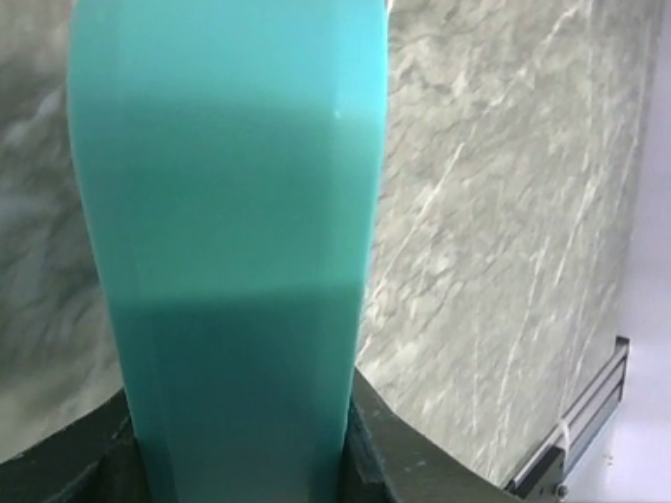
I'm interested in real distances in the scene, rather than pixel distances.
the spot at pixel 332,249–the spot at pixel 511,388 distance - 0.417 m
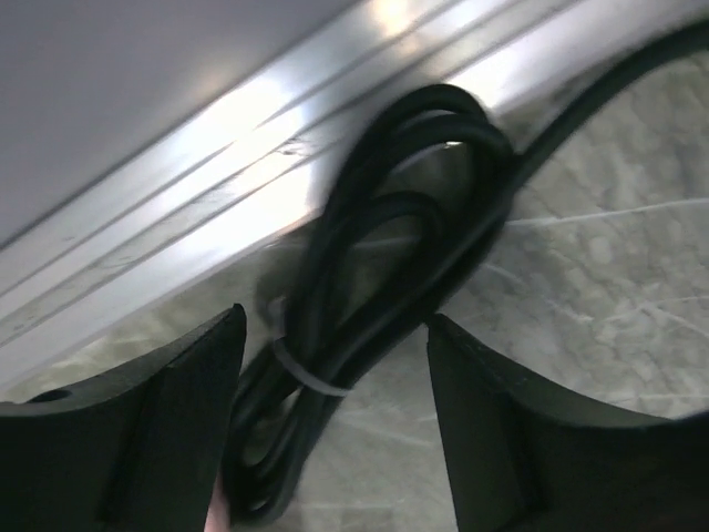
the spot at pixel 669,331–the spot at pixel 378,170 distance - 0.119 m
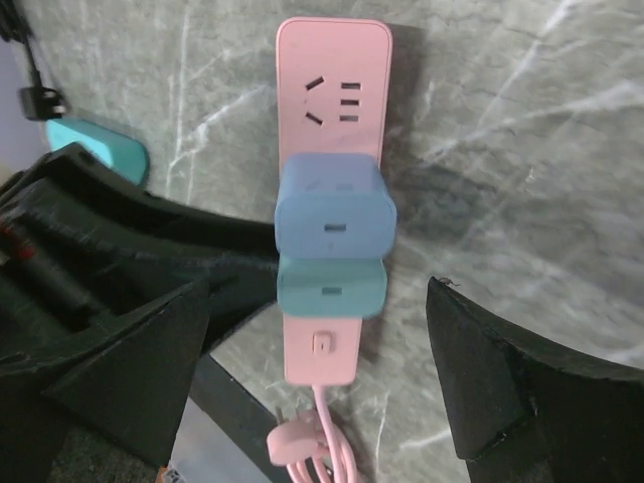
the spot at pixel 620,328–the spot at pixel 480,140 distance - 0.091 m
